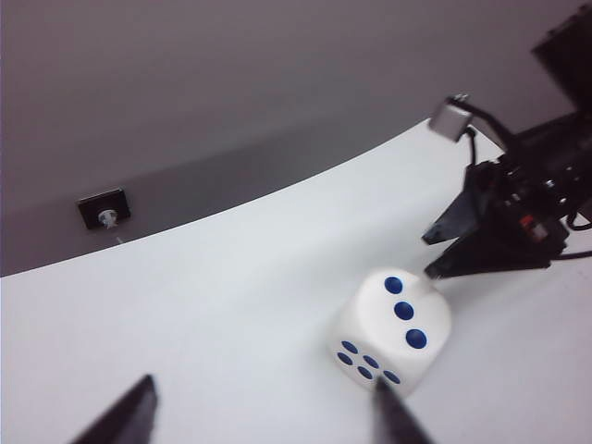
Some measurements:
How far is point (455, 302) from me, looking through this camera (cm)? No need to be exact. Around 45 cm.
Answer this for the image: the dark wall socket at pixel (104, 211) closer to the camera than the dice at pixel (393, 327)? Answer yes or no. No.
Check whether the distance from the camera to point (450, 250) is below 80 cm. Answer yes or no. Yes.
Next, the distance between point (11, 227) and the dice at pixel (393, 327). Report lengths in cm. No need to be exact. Around 73 cm.
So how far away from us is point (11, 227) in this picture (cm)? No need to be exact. Around 75 cm.
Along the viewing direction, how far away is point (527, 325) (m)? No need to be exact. Around 0.44 m.
